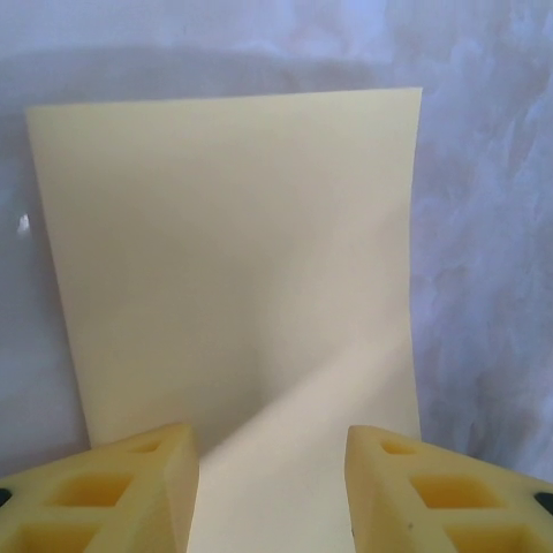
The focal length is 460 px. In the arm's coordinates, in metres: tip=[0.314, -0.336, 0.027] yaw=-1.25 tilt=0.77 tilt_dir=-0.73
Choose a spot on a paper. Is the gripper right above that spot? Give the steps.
Paper: pixel (229, 233)
Spot straight below the gripper: (239, 428)
Gap right in the image ≈ -0.003 m
Gap up in the image ≈ 0.043 m
Image right, in the arm's axes = (cos(yaw), sin(yaw)) = (cos(-1.25), sin(-1.25)) = (0.315, -0.949)
Image up, in the arm's axes = (-sin(yaw), cos(yaw)) = (0.949, 0.315)
Move = gap right × image right + gap up × image up = -0.003 × (0.315, -0.949) + 0.043 × (0.949, 0.315) = (0.040, 0.016) m
New position = tip + move = (0.314, -0.336) + (0.040, 0.016) = (0.354, -0.320) m
Distance to move = √(0.040² + 0.016²) = 0.043 m
Lined up (within 0.02 m)? 0.043 ≥ 0.02, so no
